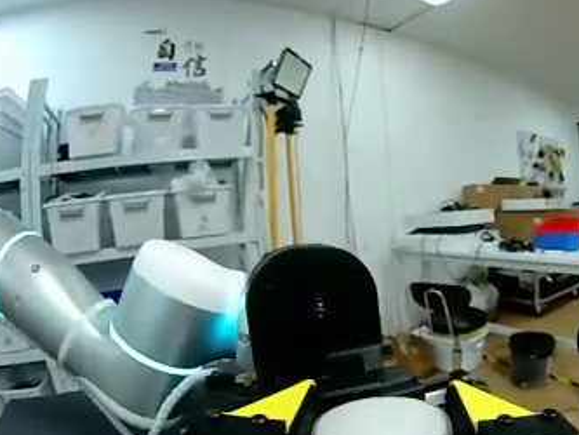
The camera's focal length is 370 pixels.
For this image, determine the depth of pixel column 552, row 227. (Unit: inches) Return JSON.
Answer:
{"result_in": 62.8}
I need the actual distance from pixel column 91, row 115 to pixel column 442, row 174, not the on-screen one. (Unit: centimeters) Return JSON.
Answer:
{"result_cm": 256.0}
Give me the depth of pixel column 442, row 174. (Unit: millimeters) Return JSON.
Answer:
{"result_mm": 2818}
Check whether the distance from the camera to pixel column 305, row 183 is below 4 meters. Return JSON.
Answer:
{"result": true}
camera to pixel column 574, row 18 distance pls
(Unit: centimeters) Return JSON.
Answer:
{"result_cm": 193.9}
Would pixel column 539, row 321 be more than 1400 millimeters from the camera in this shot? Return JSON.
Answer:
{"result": true}
